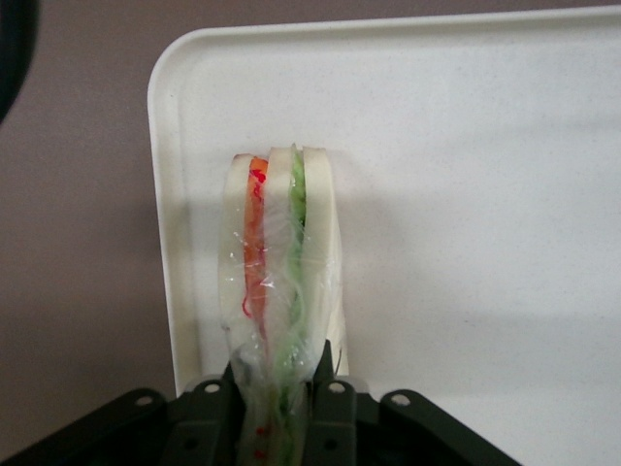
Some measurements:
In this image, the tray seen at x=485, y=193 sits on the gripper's right.
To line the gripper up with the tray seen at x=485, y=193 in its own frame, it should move 10 cm to the right and 7 cm up.
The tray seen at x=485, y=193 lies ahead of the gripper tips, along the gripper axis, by 3 cm.
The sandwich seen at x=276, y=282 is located 5 cm from the end effector's fingertips.
